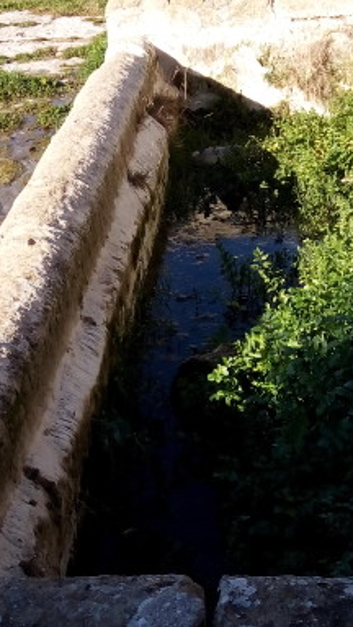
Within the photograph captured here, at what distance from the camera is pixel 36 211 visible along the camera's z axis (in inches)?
182

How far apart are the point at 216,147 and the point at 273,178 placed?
0.74 metres

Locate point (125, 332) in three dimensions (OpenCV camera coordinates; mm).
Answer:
(-239, 89, 4958)

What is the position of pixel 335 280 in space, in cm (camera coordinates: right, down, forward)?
(70, -15, 459)

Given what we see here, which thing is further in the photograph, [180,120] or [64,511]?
[180,120]

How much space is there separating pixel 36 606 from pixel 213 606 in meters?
0.32

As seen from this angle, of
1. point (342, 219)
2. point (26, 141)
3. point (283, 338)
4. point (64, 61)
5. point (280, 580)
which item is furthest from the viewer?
point (64, 61)

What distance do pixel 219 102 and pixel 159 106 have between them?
82 centimetres

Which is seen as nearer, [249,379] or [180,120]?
[249,379]

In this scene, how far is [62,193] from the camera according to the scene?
4864mm

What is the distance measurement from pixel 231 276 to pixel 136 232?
1.82 ft

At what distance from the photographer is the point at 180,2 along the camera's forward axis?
8225 millimetres

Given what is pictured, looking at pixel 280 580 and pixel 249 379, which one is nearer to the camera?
pixel 280 580

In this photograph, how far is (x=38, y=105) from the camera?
8.54m

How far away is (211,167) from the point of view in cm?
739

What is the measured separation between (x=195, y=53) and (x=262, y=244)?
8.27 ft

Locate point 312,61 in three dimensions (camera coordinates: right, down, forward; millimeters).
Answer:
(1014, -1870, 7871)

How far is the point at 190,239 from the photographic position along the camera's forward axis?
21.4 feet

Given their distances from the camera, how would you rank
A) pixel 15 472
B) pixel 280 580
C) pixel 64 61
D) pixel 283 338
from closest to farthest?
pixel 280 580, pixel 15 472, pixel 283 338, pixel 64 61

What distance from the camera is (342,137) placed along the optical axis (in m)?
6.80

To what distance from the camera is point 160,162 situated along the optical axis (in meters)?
6.78

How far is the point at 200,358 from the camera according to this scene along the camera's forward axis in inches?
187

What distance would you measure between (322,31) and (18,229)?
4182mm
